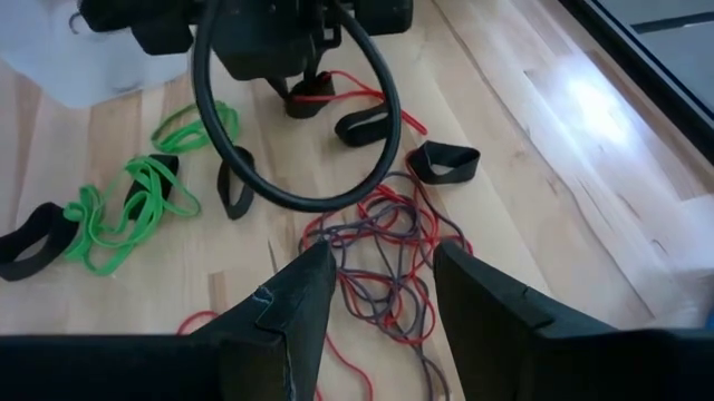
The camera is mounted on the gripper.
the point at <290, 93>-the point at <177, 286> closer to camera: the point at <177, 286>
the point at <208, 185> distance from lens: 0.278 m
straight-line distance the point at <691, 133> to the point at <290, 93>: 0.341 m
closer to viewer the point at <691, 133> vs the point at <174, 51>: the point at <174, 51>
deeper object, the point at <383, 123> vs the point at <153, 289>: the point at <383, 123>
